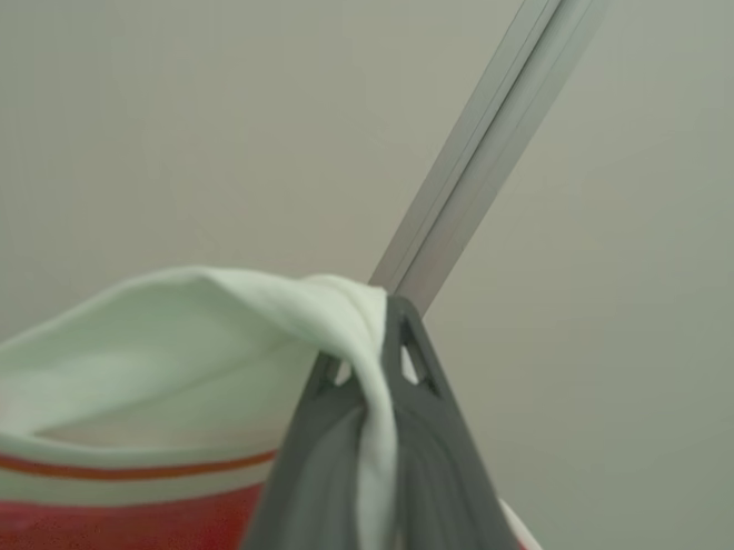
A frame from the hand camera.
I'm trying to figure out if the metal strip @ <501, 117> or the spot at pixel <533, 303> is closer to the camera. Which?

The metal strip @ <501, 117>, I think.

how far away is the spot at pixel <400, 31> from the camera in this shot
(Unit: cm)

Roughly 39.1 centimeters from the viewpoint.

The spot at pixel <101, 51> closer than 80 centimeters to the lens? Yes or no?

Yes

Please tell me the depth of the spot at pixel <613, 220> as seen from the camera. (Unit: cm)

About 49.0 centimeters from the camera.

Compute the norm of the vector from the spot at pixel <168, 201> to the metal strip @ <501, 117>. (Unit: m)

Straight line: 0.263 meters.

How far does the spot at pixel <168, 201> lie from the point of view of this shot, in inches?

Estimated at 15.6 inches.

